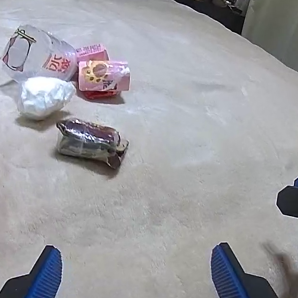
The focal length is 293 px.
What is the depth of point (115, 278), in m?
0.198
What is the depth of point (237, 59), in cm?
68.9
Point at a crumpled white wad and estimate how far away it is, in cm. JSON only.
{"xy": [44, 97], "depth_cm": 25.8}
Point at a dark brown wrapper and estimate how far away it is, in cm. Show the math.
Location: (92, 142)
Opposite edges: (59, 133), (125, 152)
Apparent size = √((125 − 59)² + (152 − 133)²) = 69 px
True size ≈ 5.9 cm
Depth = focal length × true size ÷ apparent size = 293 × 5.9 ÷ 69 = 25.1 cm
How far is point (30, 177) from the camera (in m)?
0.223
